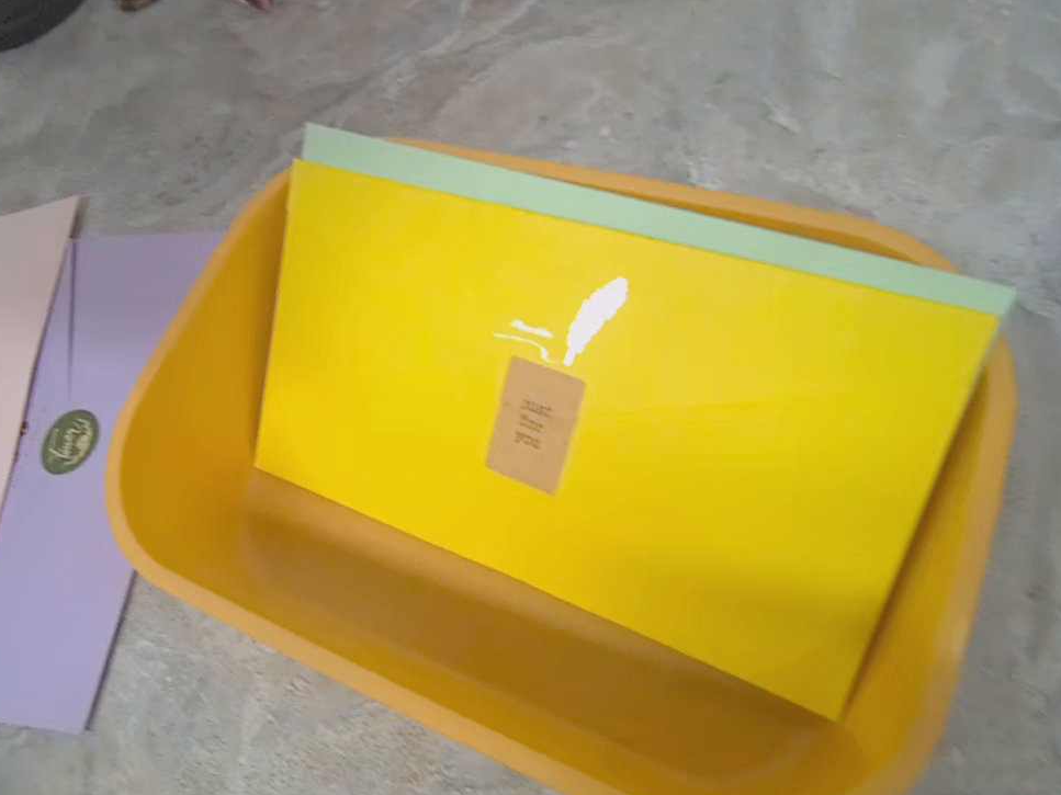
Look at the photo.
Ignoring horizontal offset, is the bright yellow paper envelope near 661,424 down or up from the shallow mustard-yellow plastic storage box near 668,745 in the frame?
up
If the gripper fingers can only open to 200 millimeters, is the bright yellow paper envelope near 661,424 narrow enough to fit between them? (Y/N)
Y
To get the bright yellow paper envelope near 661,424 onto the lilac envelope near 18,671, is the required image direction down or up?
down
